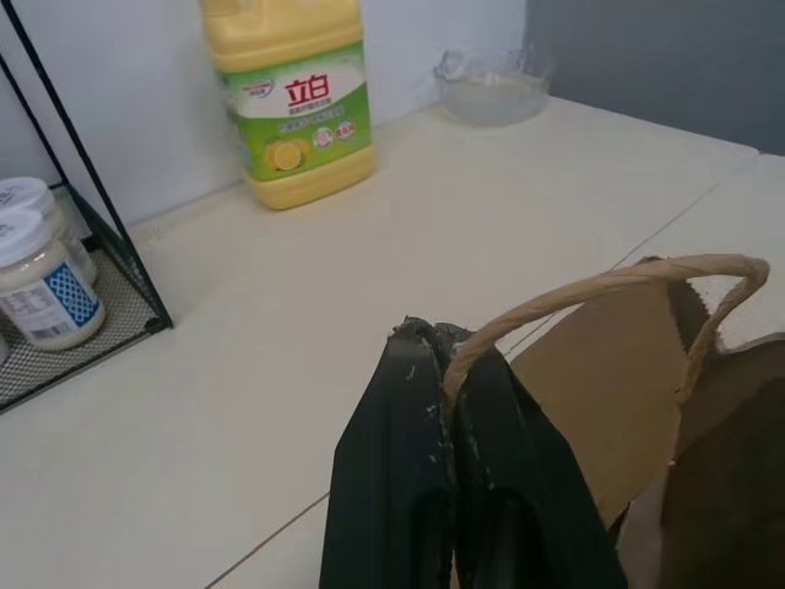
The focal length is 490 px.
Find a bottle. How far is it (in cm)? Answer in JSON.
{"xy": [287, 55], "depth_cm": 43.0}
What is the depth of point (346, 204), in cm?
53.1
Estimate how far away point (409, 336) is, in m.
0.084
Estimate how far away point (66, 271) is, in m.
0.359
